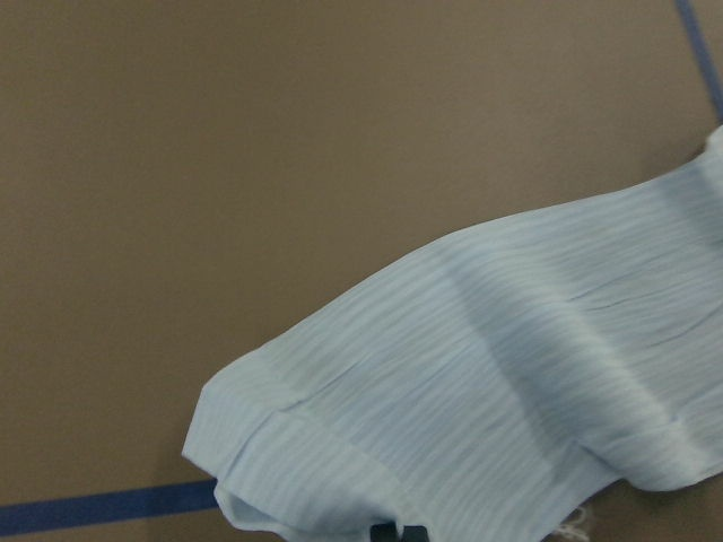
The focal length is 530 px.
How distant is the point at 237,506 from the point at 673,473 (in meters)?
0.173

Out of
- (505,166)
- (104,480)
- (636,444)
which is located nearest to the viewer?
(104,480)

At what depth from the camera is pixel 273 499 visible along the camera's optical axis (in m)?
0.168

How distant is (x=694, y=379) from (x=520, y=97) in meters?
0.165

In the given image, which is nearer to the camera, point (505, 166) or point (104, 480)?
point (104, 480)

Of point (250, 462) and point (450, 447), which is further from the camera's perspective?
point (450, 447)

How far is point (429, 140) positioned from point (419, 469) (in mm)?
158

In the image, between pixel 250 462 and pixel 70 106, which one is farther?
pixel 70 106

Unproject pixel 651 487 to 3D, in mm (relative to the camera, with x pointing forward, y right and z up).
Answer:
(216, 119, -88)

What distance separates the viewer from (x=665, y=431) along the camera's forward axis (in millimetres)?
217

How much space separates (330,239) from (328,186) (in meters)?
0.028

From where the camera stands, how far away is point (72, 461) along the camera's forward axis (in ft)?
0.637

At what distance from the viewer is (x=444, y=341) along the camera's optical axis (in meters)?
0.221

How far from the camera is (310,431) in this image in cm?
18.4

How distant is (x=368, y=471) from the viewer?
17.4 cm

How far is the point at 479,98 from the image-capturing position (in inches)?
11.11

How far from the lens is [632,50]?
0.311 m

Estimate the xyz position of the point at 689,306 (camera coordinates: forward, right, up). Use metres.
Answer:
(0.250, 0.156, -0.016)

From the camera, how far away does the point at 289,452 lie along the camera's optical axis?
176mm

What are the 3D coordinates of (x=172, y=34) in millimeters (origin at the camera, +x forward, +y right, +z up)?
(269, -97, 123)

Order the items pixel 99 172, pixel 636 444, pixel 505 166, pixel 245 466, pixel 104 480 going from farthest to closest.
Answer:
pixel 505 166 → pixel 99 172 → pixel 636 444 → pixel 104 480 → pixel 245 466

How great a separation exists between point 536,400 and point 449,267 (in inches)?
2.65

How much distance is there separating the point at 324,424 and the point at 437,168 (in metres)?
0.137
